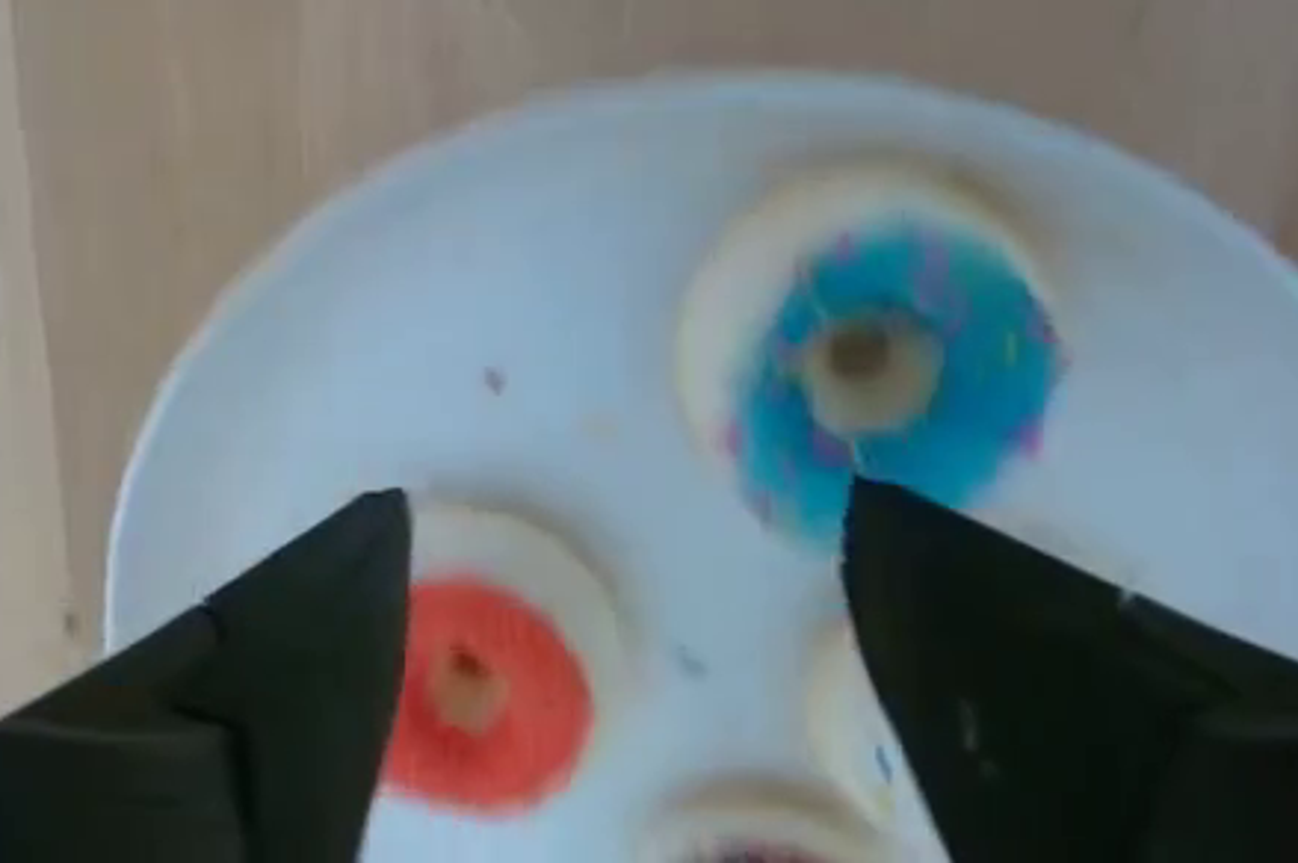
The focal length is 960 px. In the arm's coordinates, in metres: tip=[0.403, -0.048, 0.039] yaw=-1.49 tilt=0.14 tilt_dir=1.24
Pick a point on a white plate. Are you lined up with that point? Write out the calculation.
White plate: pixel (462, 305)
Going straight down, the gripper lands at: (631, 384)
Error right in the picture ≈ -0.026 m
Error up in the picture ≈ 0.012 m
Picture right, in the arm's axes = (cos(yaw), sin(yaw)) = (cos(-1.49), sin(-1.49)) = (0.081, -0.997)
Picture up, in the arm's axes = (-sin(yaw), cos(yaw)) = (0.997, 0.081)
Move = error right * picture right + error up * picture up = -0.026 * (0.081, -0.997) + 0.012 * (0.997, 0.081) = (0.010, 0.027) m
New position = tip + move = (0.403, -0.048) + (0.010, 0.027) = (0.413, -0.021) m
Distance to move = sqrt(0.010^2 + 0.027^2) = 0.029 m
Lined up (within 0.02 m)? 0.029 >= 0.02, so no
